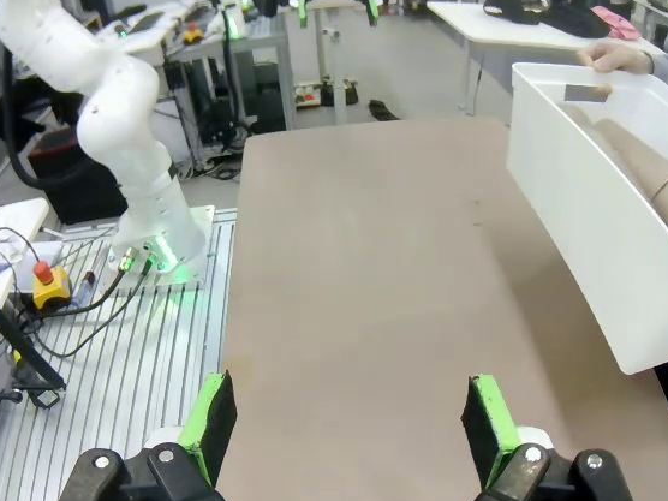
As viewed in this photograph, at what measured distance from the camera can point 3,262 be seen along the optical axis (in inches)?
30.67

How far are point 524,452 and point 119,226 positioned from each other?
3.016ft

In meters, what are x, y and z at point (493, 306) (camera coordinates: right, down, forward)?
(0.226, 0.079, 0.588)

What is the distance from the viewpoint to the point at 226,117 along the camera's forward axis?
2.520 metres

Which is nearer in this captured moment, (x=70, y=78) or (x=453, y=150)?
(x=70, y=78)

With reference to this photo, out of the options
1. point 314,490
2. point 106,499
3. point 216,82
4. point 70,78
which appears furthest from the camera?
point 216,82

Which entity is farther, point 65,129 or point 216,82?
point 216,82

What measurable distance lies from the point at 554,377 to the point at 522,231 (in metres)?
0.278

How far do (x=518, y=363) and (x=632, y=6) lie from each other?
13.942ft

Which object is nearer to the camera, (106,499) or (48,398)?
(106,499)

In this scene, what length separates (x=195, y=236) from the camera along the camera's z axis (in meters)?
0.882

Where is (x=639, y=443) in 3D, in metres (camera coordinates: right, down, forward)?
(0.386, 0.239, 0.413)

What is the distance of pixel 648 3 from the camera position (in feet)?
8.983

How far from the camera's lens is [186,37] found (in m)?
2.054

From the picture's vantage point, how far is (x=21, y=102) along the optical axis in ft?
7.809

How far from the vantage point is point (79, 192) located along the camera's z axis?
2.082m

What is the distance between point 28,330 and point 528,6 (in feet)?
7.056

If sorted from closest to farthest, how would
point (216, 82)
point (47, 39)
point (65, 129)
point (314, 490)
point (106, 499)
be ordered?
1. point (106, 499)
2. point (314, 490)
3. point (47, 39)
4. point (65, 129)
5. point (216, 82)

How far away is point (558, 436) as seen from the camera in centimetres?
44.3

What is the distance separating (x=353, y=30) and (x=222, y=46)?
2465mm

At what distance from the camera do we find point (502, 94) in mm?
2993

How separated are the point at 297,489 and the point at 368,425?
0.111 m

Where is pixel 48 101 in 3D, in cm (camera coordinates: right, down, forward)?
(-193.2, -102.8, 240.9)
